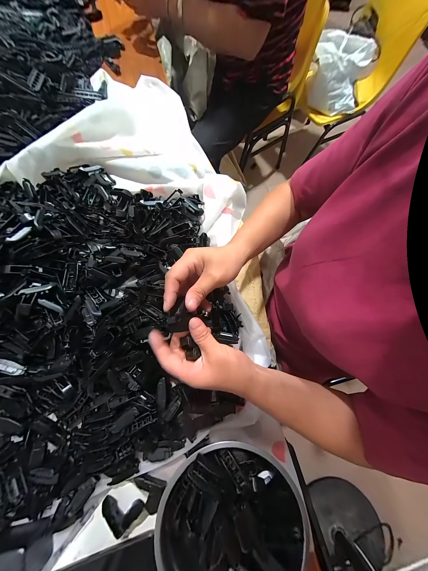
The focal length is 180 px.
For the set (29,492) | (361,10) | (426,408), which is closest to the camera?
(426,408)

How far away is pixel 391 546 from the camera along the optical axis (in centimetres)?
70.5

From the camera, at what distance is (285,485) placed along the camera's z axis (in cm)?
27.5

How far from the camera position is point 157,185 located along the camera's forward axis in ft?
1.348

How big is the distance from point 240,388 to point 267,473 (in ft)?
0.605

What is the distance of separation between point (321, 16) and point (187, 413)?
3.962ft

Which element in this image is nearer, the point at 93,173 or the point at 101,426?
the point at 101,426

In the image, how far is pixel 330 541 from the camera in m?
0.710

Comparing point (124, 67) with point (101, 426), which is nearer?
point (101, 426)

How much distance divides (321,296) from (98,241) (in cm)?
42.6

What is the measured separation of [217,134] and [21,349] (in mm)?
808

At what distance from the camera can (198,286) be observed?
0.220m

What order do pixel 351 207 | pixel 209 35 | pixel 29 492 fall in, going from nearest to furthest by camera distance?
pixel 351 207 < pixel 29 492 < pixel 209 35

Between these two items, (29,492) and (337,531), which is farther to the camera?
(337,531)

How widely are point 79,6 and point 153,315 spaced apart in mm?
985

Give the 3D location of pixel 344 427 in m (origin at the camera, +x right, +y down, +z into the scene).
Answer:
(0.167, 0.181, 0.233)

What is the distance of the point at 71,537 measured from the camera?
0.284m

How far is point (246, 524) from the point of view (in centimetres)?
24.5

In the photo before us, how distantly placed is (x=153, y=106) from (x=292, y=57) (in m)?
0.517

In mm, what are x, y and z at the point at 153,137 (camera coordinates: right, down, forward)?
(-142, -348, 429)

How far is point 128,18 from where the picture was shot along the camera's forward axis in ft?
1.984

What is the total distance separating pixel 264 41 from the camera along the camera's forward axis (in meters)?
0.508

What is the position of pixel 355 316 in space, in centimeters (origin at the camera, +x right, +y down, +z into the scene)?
(15.7, 3.4, 20.1)
